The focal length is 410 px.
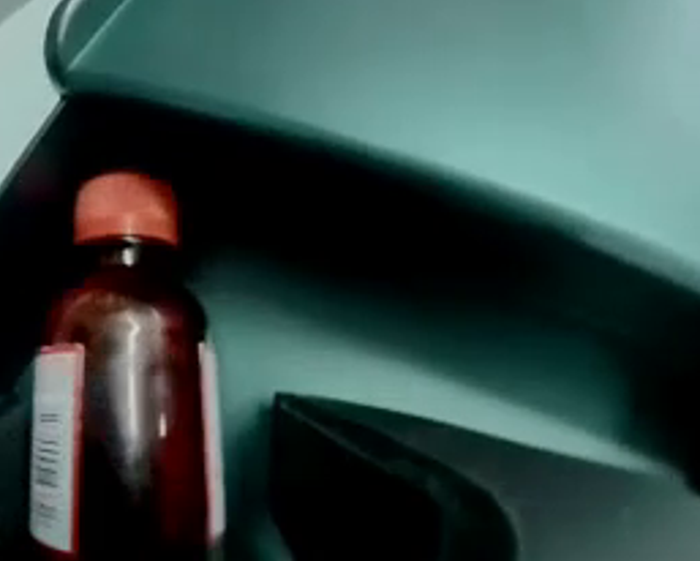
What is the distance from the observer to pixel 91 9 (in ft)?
0.24

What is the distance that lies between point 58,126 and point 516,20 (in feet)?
0.37

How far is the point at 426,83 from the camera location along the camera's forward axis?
0.08 m

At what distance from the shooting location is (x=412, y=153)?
0.250 ft

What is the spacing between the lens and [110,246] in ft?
0.26

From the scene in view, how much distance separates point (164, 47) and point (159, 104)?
0.66 inches

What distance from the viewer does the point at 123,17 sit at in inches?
3.16

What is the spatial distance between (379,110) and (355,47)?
0.059 feet

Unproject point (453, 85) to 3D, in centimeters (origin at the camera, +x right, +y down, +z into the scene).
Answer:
(2.3, -3.7, 8.2)

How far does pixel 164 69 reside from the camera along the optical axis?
0.08 metres

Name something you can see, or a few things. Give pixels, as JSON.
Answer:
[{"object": "bottle", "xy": [126, 404]}]

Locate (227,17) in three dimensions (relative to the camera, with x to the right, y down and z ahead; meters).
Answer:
(-0.024, -0.062, 0.084)

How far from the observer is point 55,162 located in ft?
0.27

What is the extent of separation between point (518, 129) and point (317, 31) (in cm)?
4.7

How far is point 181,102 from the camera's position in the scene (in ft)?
0.25
